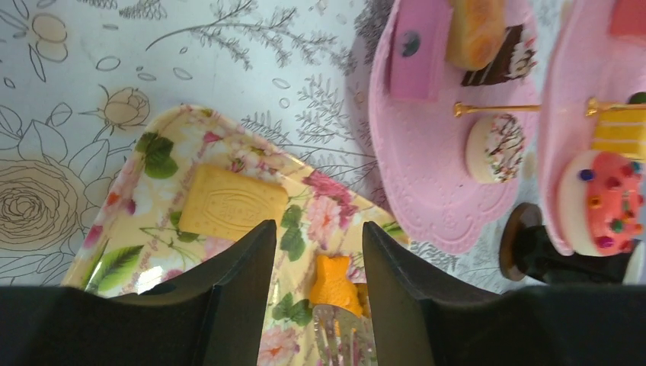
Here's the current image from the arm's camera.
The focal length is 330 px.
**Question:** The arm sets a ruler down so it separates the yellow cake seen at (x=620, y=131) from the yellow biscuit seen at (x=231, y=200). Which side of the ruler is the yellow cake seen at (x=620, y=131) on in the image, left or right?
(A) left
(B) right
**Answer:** B

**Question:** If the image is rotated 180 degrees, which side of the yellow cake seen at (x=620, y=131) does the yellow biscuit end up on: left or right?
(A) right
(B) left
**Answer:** A

